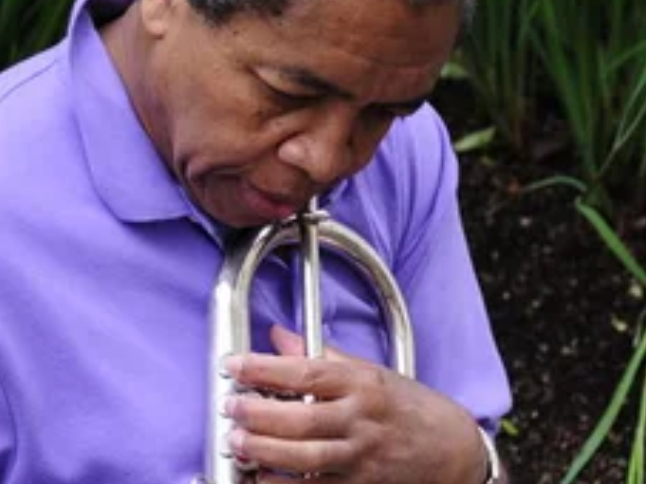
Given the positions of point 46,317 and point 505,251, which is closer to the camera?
point 46,317

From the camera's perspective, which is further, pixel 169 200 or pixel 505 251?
pixel 505 251

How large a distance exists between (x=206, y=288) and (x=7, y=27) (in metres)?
1.03

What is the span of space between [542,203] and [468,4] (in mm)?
1926

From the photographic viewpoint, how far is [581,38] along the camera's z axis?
3.77 metres

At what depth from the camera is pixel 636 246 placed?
12.8ft

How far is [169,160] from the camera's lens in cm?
212

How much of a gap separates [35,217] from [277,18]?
0.84 feet

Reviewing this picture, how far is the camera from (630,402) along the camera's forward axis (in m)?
3.66

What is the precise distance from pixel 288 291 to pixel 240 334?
0.15 meters

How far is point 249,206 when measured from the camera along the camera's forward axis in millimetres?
2075

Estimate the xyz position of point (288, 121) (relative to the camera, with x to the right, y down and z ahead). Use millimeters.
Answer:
(-26, -93, 2001)

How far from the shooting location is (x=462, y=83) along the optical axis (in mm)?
4180

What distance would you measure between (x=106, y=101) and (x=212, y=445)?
0.30 metres

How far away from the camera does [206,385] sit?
2075mm

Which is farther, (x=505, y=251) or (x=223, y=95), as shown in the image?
(x=505, y=251)

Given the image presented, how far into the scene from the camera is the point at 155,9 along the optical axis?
206 cm

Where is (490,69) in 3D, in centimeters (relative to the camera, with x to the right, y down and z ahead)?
(25, -26, 393)

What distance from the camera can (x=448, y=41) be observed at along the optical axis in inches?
79.7

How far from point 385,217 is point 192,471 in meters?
0.37

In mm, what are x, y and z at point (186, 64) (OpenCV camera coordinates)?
(-107, -139, 2025)
